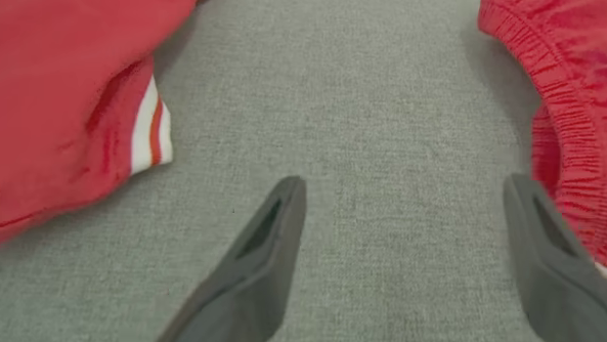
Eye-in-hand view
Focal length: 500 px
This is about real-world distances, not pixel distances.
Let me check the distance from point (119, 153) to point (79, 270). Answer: 4.0 cm
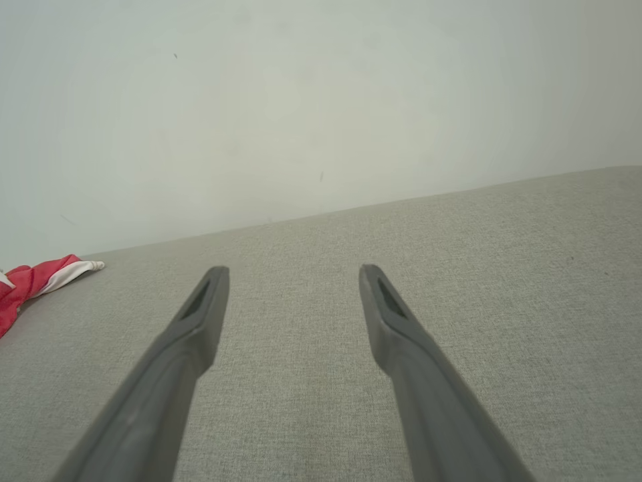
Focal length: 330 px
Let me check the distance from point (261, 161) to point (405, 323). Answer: 53.3 cm
